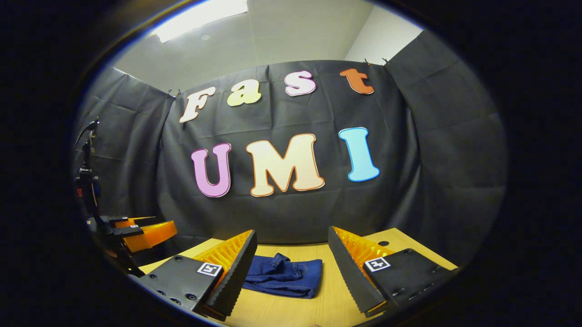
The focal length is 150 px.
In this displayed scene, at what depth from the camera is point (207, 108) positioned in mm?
818

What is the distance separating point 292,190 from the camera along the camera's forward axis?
0.688 m

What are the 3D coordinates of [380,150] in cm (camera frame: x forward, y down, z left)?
(66.2, -9.8, -46.9)

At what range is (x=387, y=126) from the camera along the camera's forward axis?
26.82 inches

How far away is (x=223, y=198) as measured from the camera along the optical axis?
0.716 meters

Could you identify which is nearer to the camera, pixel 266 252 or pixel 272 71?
pixel 266 252

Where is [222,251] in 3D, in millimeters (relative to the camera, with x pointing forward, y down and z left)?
(89, 78, 56)

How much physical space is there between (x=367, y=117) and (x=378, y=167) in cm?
33.4

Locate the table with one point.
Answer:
[291,313]

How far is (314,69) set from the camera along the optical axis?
80.6cm

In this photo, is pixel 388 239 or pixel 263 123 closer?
pixel 388 239

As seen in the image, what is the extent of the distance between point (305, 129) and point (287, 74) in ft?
1.684

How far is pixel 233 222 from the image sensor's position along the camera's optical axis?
27.93 inches

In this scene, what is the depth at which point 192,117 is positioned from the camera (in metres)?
0.818

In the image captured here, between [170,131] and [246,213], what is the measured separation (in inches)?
37.11

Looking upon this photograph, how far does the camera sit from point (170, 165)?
78.7 centimetres

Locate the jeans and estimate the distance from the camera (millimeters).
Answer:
(284, 274), 380 millimeters

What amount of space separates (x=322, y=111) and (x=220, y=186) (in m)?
0.737
